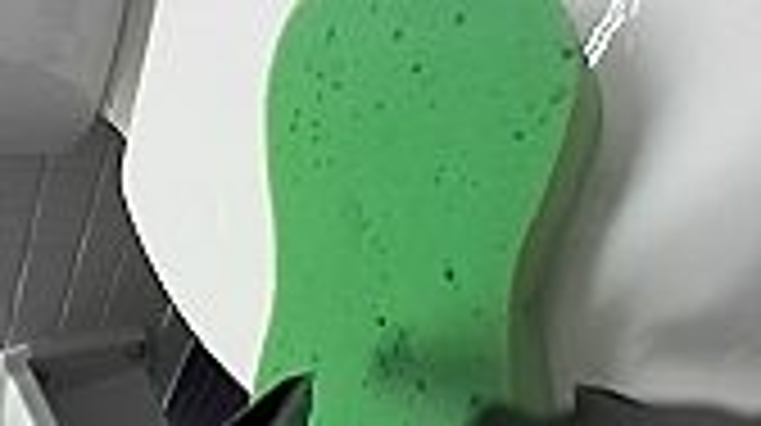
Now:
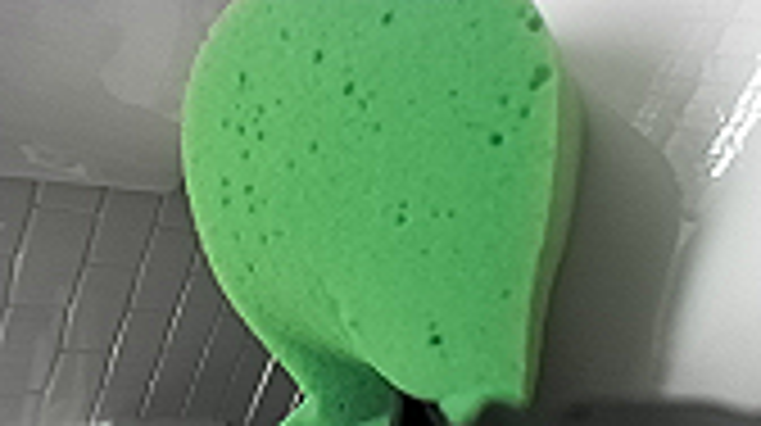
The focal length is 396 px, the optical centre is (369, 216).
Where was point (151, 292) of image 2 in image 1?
[52, 230]
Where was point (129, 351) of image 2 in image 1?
[34, 285]
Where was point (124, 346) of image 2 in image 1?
[29, 282]
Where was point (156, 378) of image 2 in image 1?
[68, 303]
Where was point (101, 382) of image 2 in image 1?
[11, 312]
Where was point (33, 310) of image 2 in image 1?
out of view
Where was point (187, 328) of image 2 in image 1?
[96, 258]
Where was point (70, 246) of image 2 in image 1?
out of view
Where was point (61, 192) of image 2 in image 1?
out of view
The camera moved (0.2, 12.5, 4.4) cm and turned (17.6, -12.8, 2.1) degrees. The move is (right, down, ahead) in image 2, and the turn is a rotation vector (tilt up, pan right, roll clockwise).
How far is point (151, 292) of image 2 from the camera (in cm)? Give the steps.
In image 1: (52, 230)
Lens distortion: small
Corrected for the turn = (52, 230) rotated by (-17.6, 12.8, -2.1) degrees = (166, 356)
Parallax in y = 356 - 292 = 64 px
Pixels from centre = 356 - 216 = 140 px
Depth = (focal length * move down - pixels from centre * move ahead) / parallax = (396 * 12.5 - 140 * 4.4) / 64 = (4950 - 616) / 64 = 4334 / 64 = 67.7 cm
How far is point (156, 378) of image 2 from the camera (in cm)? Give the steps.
In image 1: (68, 303)
Lens distortion: small
Corrected for the turn = (68, 303) rotated by (-17.6, 12.8, -2.1) degrees = (169, 432)
Parallax in y = 432 - 378 = 54 px
Pixels from centre = 432 - 216 = 216 px
Depth = (focal length * move down - pixels from centre * move ahead) / parallax = (396 * 12.5 - 216 * 4.4) / 54 = (4950 - 950.4) / 54 = 3999.6 / 54 = 74.1 cm
